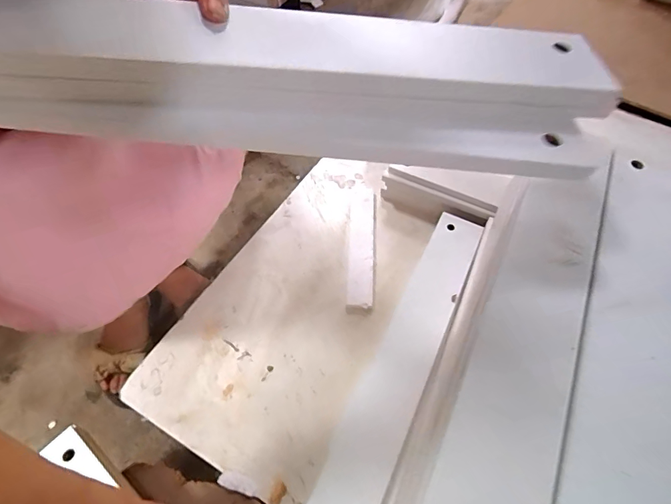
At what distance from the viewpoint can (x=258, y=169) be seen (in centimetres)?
105.2

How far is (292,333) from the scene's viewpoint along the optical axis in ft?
2.159

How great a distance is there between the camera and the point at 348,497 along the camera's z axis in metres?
0.470

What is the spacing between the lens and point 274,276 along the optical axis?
724 millimetres

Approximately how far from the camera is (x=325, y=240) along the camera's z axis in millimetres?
761

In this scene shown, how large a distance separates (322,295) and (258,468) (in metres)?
0.281

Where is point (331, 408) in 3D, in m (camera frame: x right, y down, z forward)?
(-0.005, 0.236, 0.579)

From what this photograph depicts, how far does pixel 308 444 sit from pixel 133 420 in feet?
1.138

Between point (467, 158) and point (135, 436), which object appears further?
point (135, 436)

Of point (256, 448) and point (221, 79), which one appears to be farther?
point (256, 448)

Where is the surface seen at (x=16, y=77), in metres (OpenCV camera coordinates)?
(-0.204, -0.112, 0.260)

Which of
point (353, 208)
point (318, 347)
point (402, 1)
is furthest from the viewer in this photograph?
point (402, 1)

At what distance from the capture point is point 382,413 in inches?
21.55

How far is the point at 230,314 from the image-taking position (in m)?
0.676

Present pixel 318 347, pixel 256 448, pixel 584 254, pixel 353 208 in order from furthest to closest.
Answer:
pixel 353 208 > pixel 318 347 > pixel 256 448 > pixel 584 254

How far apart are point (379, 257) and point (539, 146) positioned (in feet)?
1.595

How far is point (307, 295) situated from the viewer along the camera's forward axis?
0.699 meters

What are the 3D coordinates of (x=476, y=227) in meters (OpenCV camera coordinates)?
(0.258, -0.045, 0.685)

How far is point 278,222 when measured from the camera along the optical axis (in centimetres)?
79.7

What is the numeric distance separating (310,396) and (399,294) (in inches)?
9.07

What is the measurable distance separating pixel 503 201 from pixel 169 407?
24.70 inches

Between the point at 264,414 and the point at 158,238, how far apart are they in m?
0.299

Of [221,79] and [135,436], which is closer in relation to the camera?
[221,79]
